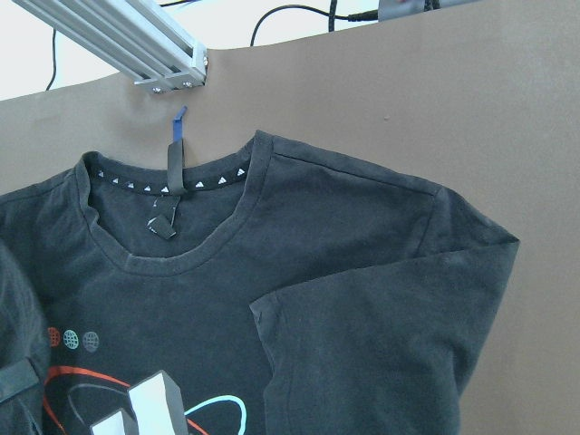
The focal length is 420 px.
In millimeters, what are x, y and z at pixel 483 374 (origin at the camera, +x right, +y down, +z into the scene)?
(117, 97, 255)

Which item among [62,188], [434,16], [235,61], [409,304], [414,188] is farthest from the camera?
[62,188]

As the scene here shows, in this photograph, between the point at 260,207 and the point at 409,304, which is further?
the point at 260,207

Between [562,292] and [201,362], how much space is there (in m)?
0.252

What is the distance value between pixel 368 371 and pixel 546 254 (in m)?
0.129

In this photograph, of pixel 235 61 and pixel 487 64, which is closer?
pixel 487 64

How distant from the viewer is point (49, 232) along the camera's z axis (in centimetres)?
41.4

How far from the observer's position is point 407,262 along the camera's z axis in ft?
0.898

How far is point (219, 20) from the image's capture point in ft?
1.685

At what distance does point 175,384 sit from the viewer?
33.0 cm

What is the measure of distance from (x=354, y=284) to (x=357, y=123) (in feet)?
0.394

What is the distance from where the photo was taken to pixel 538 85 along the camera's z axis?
0.271 metres

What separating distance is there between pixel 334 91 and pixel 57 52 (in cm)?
51.6

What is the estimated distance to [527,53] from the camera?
0.277 metres

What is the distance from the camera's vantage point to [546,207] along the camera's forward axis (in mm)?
257

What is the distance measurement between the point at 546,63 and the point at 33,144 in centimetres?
47.8

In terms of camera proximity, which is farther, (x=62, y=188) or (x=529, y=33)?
(x=62, y=188)

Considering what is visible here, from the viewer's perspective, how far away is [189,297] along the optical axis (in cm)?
33.8

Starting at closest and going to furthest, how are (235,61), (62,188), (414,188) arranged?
(414,188), (235,61), (62,188)

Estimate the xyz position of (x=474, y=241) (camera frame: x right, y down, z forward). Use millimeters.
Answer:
(116, 16, 265)

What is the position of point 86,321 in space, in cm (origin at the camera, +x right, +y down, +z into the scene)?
(-18.2, 9.4, 37.3)

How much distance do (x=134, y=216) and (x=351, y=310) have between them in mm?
215

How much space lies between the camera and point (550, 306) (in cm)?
24.7
